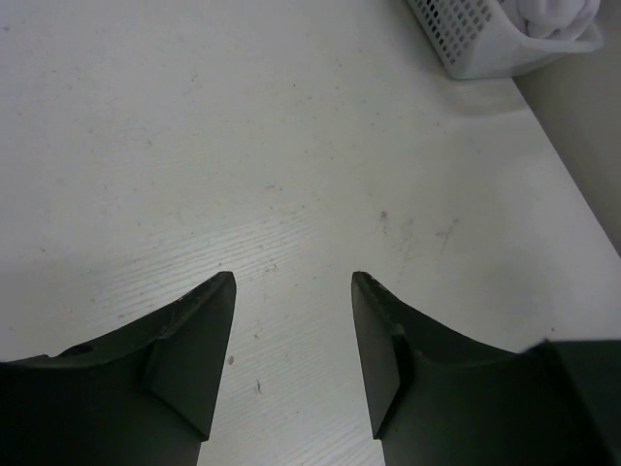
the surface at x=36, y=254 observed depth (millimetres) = 236
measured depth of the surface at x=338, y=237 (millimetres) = 340
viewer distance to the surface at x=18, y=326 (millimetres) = 220
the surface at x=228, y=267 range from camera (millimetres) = 287
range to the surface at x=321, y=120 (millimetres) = 381
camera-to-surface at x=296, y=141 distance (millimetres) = 357
